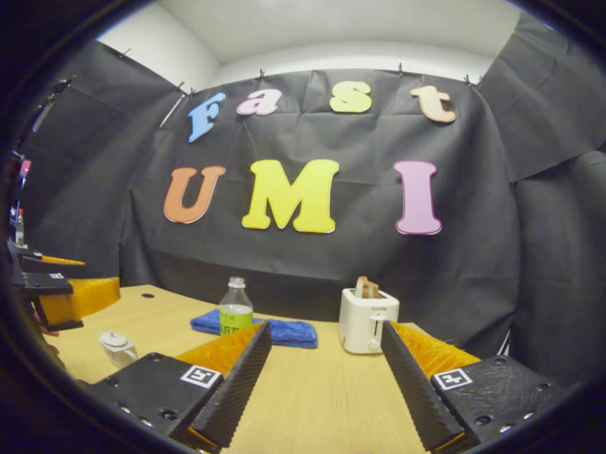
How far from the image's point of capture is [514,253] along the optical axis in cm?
50.5

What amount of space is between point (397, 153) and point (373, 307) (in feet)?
2.148

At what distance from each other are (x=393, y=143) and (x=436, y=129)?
23.1cm

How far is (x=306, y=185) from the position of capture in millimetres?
826

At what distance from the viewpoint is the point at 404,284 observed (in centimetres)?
65.8

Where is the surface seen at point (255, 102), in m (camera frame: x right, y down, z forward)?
(-0.296, -0.792, 1.063)

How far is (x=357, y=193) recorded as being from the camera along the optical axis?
76.7cm

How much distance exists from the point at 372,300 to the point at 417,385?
449 millimetres

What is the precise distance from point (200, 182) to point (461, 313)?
123.8cm

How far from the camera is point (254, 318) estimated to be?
2.286ft

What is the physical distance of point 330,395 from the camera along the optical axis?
0.922 feet

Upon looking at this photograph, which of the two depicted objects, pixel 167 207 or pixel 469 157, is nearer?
pixel 469 157

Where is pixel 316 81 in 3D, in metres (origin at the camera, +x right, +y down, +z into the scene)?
(0.046, -0.946, 1.020)

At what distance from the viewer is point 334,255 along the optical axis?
28.82 inches

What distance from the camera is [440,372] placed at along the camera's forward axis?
0.206 ft

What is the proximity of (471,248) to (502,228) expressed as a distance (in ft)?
0.515

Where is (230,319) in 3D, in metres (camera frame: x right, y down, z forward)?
(-0.128, 0.178, 0.340)

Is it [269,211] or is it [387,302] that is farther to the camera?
[269,211]

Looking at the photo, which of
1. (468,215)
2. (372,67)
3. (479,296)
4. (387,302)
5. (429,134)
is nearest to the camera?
(387,302)

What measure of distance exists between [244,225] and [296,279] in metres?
0.307

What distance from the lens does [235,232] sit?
2.767 ft

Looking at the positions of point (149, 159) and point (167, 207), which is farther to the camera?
point (149, 159)

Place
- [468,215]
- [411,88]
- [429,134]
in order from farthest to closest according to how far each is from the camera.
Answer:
1. [411,88]
2. [429,134]
3. [468,215]
